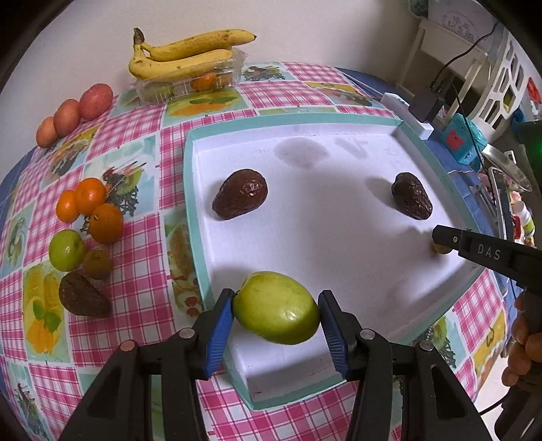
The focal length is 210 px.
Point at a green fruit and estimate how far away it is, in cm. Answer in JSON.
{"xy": [276, 307], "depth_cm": 9.6}
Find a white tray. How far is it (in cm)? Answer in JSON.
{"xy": [339, 237], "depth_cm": 16.6}
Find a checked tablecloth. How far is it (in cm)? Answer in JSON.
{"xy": [136, 136], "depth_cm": 20.0}
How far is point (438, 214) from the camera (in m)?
0.193
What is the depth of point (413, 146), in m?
0.225
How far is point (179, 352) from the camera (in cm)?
6.2
